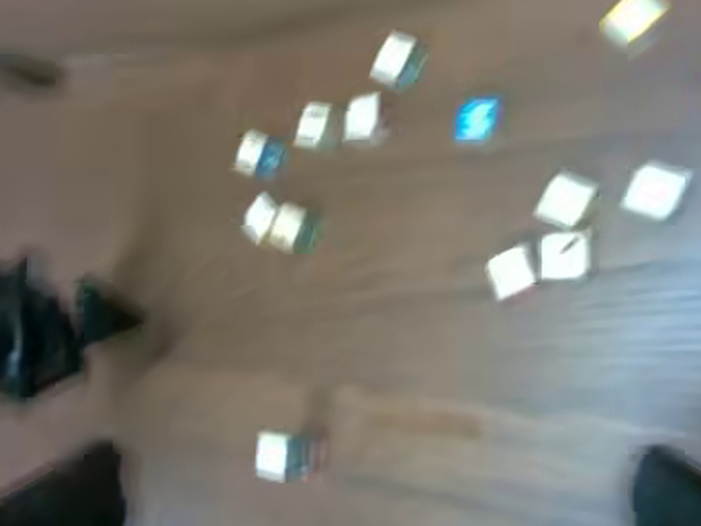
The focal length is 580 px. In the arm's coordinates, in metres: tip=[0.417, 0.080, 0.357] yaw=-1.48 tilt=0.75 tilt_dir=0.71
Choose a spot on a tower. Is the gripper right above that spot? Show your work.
Tower: at (283, 457)
Going straight down, the gripper lands at: (637, 383)
Error right in the image ≈ -0.285 m
Error up in the image ≈ -0.070 m
Image right, in the arm's axes = (cos(yaw), sin(yaw)) = (cos(-1.48), sin(-1.48)) = (0.091, -0.996)
Image up, in the arm's axes = (-sin(yaw), cos(yaw)) = (0.996, 0.091)
Move = error right × image right + error up × image up = -0.285 × (0.091, -0.996) + (-0.070) × (0.996, 0.091) = (-0.096, 0.277) m
New position = tip + move = (0.417, 0.080) + (-0.096, 0.277) = (0.321, 0.357) m
Distance to move = √((-0.096)² + 0.277²) = 0.293 m
Lined up (within 0.02 m)? 0.293 ≥ 0.02, so no
